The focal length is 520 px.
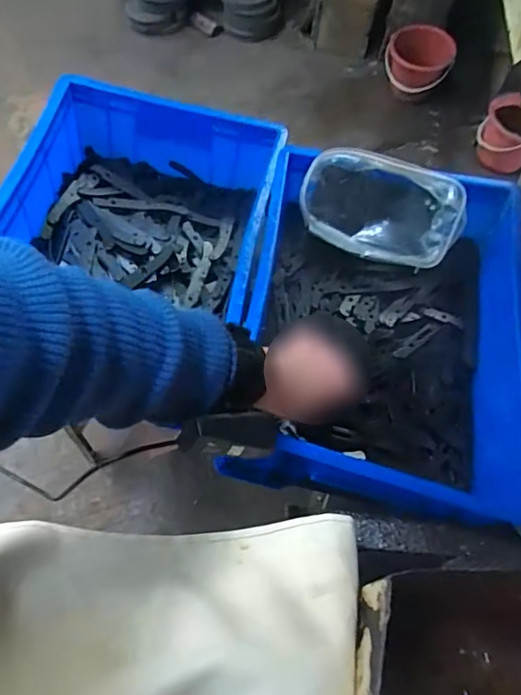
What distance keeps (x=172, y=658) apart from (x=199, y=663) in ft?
0.062

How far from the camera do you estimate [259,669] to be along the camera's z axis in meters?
0.325

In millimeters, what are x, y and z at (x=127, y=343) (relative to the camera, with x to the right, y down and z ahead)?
(-77, -2, 301)

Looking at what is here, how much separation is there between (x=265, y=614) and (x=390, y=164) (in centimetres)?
51.6

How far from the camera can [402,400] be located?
62.0 cm

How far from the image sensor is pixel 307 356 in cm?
48.8

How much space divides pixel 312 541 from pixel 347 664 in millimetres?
94

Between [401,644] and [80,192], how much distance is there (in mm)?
640

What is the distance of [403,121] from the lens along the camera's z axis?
2.133m

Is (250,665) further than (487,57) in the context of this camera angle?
No

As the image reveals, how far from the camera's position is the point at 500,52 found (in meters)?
1.937

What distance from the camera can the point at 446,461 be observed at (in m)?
0.585

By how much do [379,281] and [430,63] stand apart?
60.68 inches

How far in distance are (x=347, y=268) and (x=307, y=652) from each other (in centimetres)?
46.4

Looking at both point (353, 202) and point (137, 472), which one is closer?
point (353, 202)

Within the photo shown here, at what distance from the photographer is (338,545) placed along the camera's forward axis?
42.3 cm

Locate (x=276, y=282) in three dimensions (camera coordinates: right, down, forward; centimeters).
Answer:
(2.0, -8.2, 66.5)

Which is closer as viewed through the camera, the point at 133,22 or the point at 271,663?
the point at 271,663

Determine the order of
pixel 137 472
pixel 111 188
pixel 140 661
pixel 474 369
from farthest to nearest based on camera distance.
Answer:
pixel 137 472, pixel 111 188, pixel 474 369, pixel 140 661

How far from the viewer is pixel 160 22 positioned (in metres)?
2.006

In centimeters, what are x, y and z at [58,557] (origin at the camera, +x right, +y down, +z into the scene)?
(-15.0, 15.6, 38.6)

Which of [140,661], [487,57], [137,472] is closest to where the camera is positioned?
[140,661]

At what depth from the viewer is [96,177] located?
2.302ft
